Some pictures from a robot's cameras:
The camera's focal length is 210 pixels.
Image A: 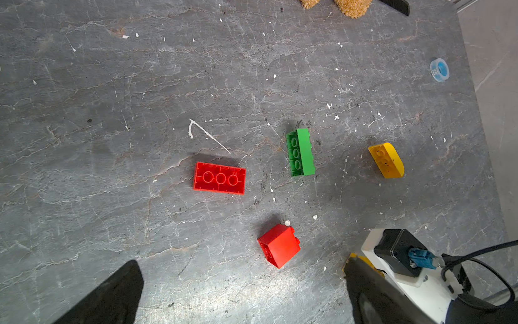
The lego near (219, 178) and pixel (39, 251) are nineteen centimetres apart.
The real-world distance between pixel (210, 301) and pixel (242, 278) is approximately four centimetres.
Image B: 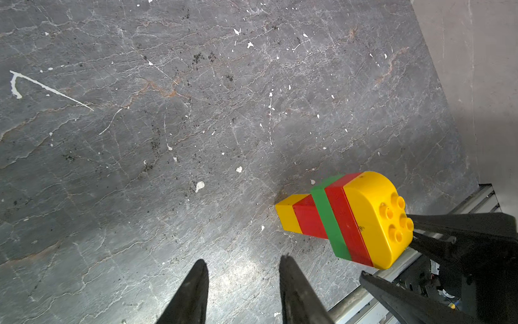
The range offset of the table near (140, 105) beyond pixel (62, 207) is four centimetres.
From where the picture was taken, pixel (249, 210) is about twenty-five centimetres away.
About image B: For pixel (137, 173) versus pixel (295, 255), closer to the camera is pixel (137, 173).
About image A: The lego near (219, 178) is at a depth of twenty-seven centimetres.
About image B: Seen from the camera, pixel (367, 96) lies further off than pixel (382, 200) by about twenty-four centimetres.
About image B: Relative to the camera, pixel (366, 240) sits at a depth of seventeen centimetres.
